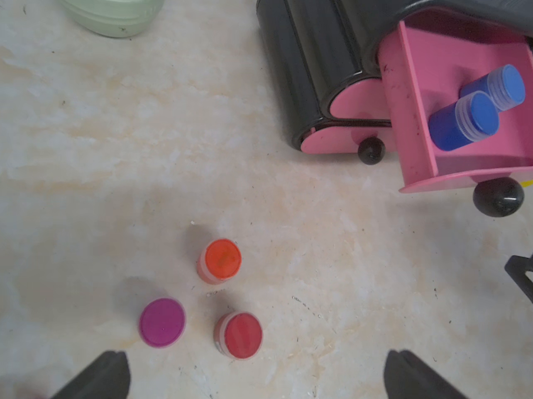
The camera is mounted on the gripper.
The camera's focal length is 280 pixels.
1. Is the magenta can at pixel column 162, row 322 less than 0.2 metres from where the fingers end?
Yep
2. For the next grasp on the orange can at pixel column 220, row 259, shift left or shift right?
left
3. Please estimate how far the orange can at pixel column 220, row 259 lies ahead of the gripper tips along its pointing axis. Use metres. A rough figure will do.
Approx. 0.12 metres.
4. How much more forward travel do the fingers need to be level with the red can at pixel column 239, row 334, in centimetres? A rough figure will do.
8 centimetres.
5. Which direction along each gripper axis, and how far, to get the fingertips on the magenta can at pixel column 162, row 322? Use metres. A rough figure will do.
0.06 metres to the left, 0.07 metres down and 0.08 metres forward.
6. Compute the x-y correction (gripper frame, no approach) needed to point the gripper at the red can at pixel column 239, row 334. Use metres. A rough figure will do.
0.01 metres to the left and 0.09 metres down.
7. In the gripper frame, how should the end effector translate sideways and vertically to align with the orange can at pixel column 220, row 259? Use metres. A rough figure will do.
0.02 metres to the left and 0.05 metres down.
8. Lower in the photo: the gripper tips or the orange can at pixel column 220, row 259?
The gripper tips.
